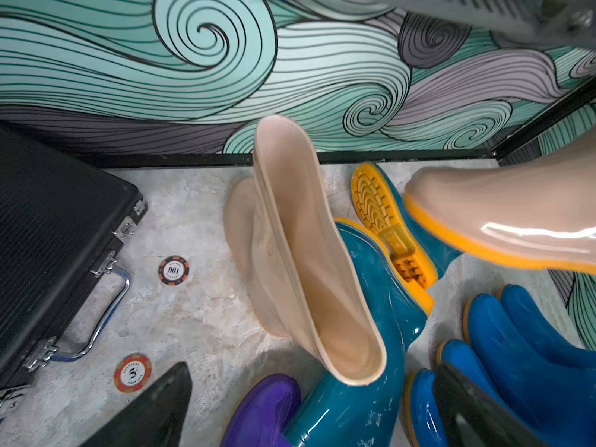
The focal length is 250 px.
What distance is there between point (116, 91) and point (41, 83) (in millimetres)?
73

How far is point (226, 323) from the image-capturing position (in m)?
0.374

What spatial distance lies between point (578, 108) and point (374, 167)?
527mm

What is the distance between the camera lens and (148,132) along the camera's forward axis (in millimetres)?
416

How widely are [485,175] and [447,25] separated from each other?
0.335 meters

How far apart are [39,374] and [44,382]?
11 millimetres

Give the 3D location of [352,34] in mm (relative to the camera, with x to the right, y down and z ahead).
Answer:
(76, -239, 340)

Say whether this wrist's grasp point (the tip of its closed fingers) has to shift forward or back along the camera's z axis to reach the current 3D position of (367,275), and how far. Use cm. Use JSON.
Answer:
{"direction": "forward", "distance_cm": 27.2}

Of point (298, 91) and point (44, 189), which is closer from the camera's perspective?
point (44, 189)

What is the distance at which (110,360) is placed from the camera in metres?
0.330

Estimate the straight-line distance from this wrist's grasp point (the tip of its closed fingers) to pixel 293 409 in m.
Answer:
0.275

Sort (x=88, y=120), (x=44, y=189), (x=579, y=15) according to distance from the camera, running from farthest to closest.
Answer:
(x=88, y=120) > (x=44, y=189) > (x=579, y=15)

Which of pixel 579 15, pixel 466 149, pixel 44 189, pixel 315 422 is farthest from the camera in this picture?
pixel 466 149

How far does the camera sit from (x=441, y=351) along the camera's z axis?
413 millimetres

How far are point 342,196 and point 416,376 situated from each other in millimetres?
314

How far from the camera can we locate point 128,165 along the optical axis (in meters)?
0.437

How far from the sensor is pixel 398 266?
0.441 metres

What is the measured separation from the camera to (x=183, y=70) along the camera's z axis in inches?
13.43

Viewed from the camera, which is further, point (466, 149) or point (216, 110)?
point (466, 149)

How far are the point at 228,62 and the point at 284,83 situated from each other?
3.27 inches

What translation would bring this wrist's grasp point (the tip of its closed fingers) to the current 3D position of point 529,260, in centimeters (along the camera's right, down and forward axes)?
(12.9, -3.2, 4.3)

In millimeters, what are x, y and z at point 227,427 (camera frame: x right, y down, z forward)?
(-92, 251, 330)

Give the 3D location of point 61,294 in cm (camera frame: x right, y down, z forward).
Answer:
(-26.4, 7.4, 29.6)

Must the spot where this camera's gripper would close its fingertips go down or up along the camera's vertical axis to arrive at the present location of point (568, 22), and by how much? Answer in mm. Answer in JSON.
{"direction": "up", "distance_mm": 200}

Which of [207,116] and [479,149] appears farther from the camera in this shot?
[479,149]

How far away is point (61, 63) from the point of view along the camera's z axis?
1.006 ft

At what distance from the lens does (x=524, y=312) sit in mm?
449
